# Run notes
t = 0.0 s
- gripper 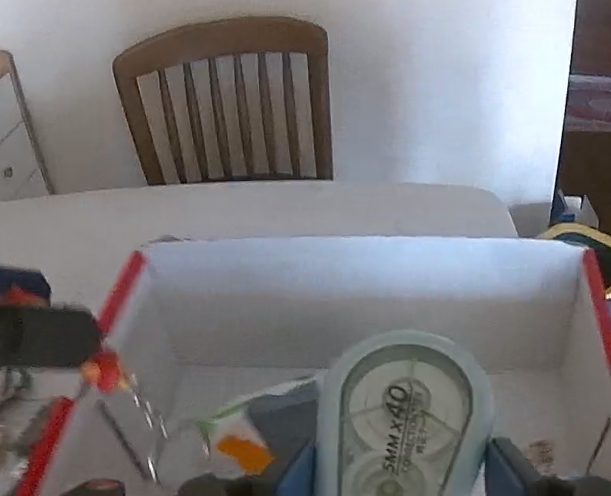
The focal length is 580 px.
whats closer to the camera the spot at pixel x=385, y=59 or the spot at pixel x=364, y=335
Closer: the spot at pixel x=364, y=335
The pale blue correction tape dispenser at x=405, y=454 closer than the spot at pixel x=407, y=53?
Yes
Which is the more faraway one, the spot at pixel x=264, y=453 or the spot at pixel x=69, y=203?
The spot at pixel x=69, y=203, by depth.
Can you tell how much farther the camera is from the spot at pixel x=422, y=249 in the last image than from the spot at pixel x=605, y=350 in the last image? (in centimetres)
Roughly 7.3 cm.
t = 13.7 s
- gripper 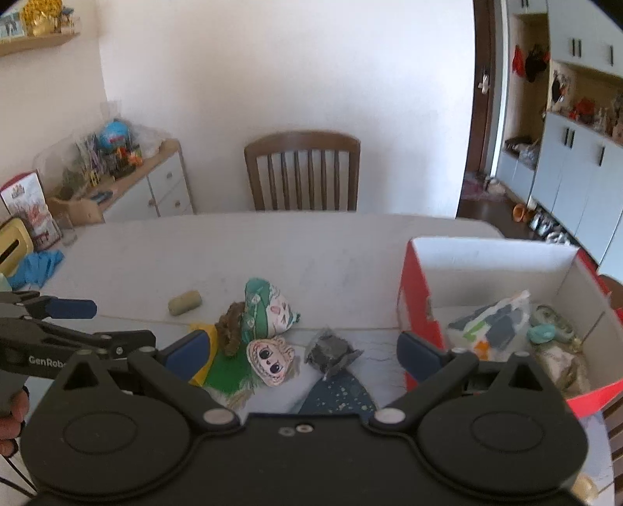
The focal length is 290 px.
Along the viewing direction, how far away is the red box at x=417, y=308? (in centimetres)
25.6 cm, roughly.
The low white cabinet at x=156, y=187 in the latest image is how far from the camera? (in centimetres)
Looks like 92.4 cm.
